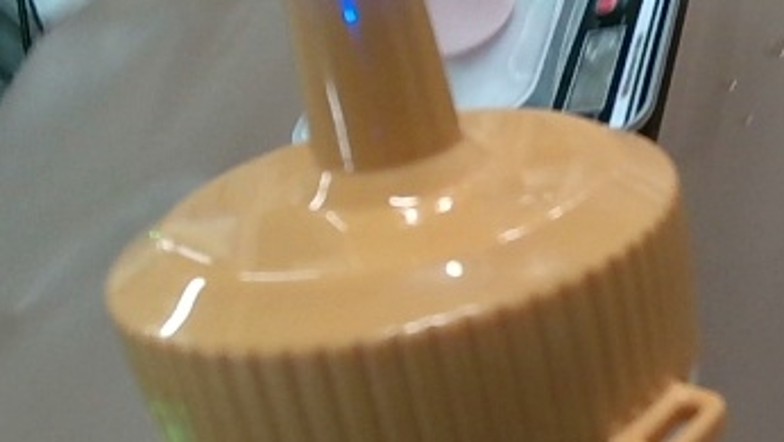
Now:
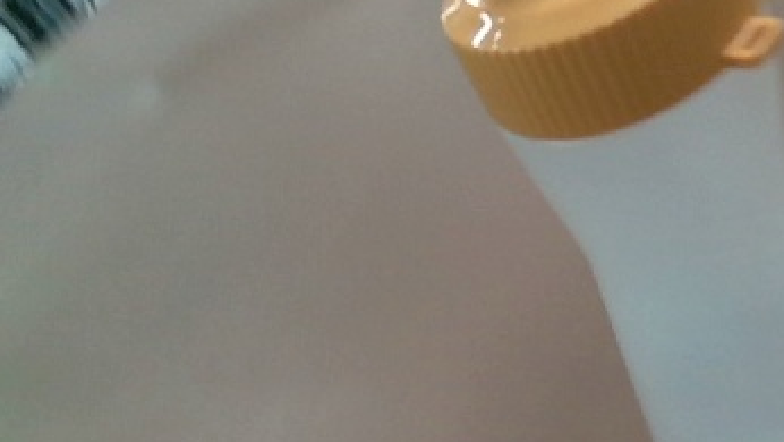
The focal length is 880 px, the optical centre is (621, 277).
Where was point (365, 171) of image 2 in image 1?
out of view
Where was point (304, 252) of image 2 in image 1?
out of view
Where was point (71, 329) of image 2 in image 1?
out of view
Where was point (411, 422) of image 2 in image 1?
out of view
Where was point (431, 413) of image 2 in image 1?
out of view
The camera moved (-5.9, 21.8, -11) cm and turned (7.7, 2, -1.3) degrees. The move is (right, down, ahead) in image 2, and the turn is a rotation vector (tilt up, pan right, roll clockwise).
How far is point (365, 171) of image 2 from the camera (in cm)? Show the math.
Match in image 1: out of view, so can't triangulate
Estimated depth ≈ 43.7 cm
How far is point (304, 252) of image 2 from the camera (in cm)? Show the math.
Match in image 1: out of view, so can't triangulate
Estimated depth ≈ 40.6 cm
